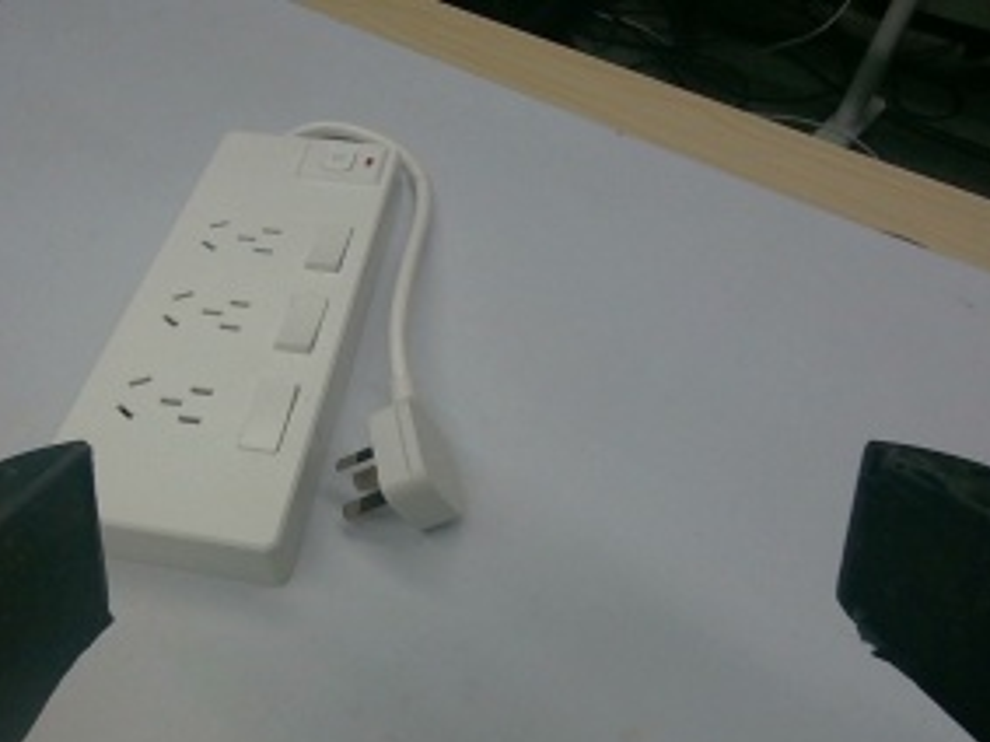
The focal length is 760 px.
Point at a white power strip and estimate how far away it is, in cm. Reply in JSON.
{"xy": [215, 372], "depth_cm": 27.3}
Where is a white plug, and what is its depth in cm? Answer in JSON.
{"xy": [407, 477], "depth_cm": 23.5}
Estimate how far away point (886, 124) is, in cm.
156.6
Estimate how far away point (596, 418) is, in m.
0.288
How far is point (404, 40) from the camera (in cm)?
50.9
